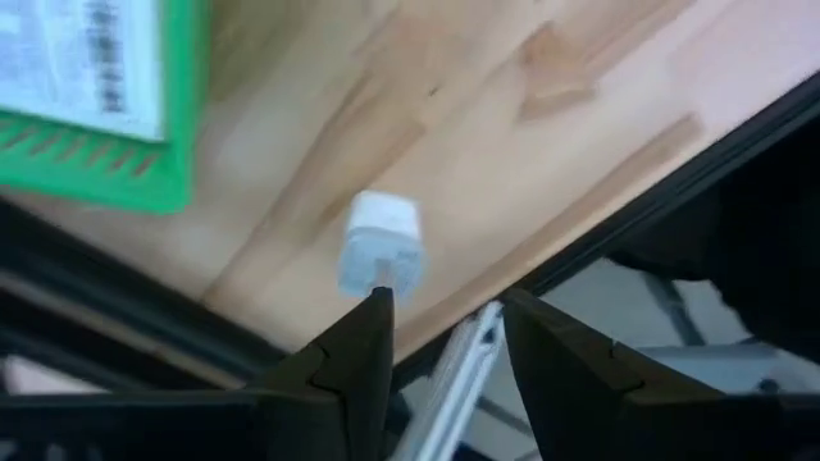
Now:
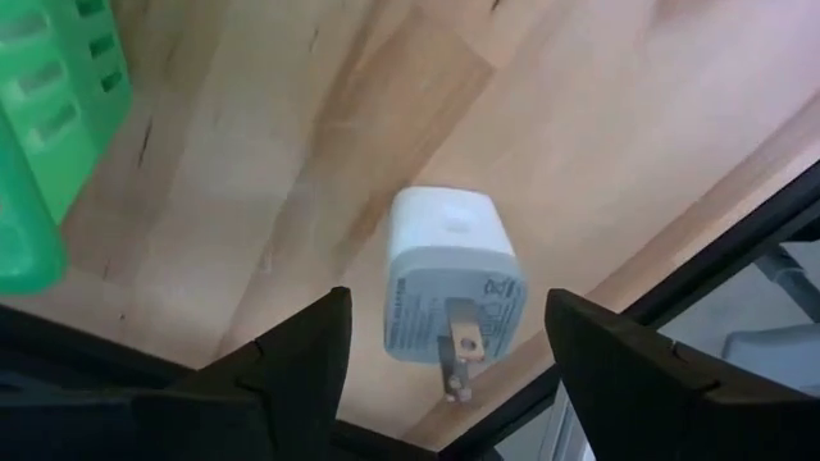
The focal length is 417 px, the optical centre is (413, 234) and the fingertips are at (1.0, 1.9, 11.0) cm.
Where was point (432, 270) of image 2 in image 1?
[373, 240]
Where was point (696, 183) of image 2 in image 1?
[540, 217]
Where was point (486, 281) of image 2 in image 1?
[399, 250]
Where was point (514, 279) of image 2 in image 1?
[416, 253]
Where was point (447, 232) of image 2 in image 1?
[384, 220]
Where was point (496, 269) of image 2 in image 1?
[409, 246]
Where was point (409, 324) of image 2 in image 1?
[354, 271]
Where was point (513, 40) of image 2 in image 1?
[439, 115]
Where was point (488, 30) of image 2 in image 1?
[425, 107]
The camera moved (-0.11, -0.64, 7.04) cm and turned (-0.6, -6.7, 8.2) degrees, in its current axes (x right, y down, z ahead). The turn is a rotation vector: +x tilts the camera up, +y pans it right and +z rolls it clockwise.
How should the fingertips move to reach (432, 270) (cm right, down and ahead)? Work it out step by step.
Same point in image 1: (373, 240)
Lens distortion: small
Corrected for the turn = (373, 240) rotated by (0.6, 6.7, -8.2) degrees = (423, 238)
Shift in y = 238 - 270 = -32 px
Pixels from centre = 238 - 234 = 4 px
Depth = (focal length × move down - pixels from centre × move ahead) / shift = (417 × (-0.64) - 4 × 7.04) / (-32) = (-266.88 - 28.16) / (-32) = -295.04 / (-32) = 9.2 cm
Right of the camera = (x - centre x) × depth / focal length = (432 - 413) × 9.2 / 417 = 0.4 cm
Down from the camera = (y - centre y) × depth / focal length = (270 - 234) × 9.2 / 417 = 0.8 cm
From the fingertips = (right, down, depth) - fingertips = (0.4, 0.8, 9.2) - (1.0, 1.9, 11.0) = (-0.6, -1.1, -1.8) cm
Between the fingers? maybe
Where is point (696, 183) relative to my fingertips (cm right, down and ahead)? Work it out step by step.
Same point in image 1: (540, 217)
Lens distortion: small
Corrected for the turn = (540, 217) rotated by (0.6, 6.7, -8.2) degrees = (591, 189)
Shift in x = 591 - 696 = -105 px
Pixels from centre = 591 - 413 = 178 px
Depth = (focal length × move right - pixels from centre × move ahead) / shift = (417 × (-0.11) - 178 × 7.04) / (-105) = (-45.87 - 1253.12) / (-105) = -1298.99 / (-105) = 12.4 cm
Right of the camera = (x - centre x) × depth / focal length = (696 - 413) × 12.4 / 417 = 8.4 cm
Down from the camera = (y - centre y) × depth / focal length = (183 - 234) × 12.4 / 417 = -1.5 cm
From the fingertips = (right, down, depth) - fingertips = (8.4, -1.5, 12.4) - (1.0, 1.9, 11.0) = (7.4, -3.4, 1.4) cm
Between the fingers? no
